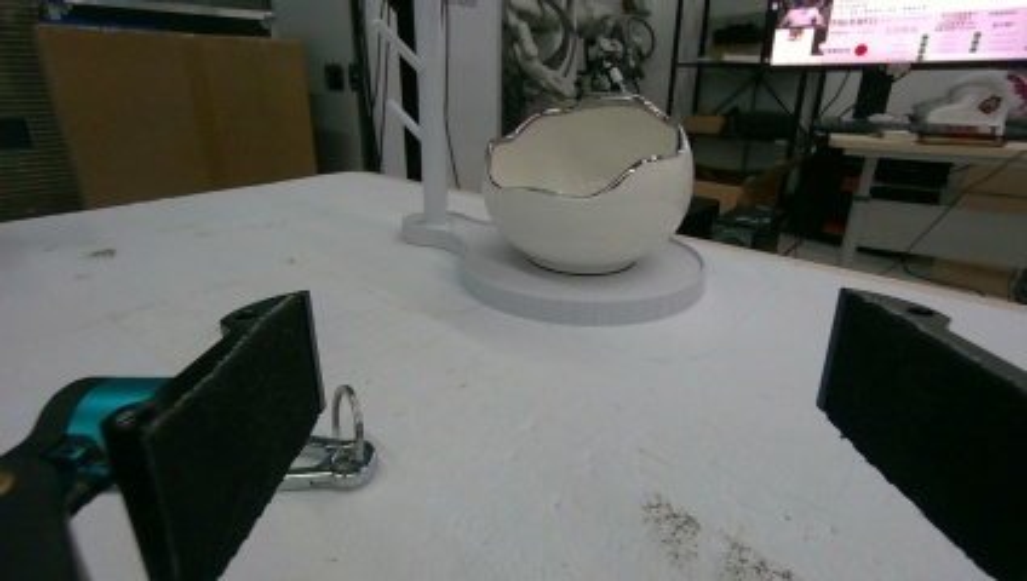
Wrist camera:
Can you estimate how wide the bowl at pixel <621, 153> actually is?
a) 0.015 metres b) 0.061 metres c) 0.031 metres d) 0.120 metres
d) 0.120 metres
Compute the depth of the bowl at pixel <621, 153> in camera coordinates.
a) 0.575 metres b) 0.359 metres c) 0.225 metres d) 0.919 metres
b) 0.359 metres
